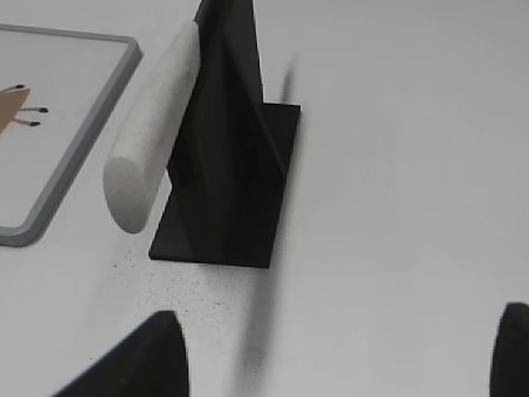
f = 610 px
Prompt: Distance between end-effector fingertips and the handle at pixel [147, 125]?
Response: Roughly 7.0 inches

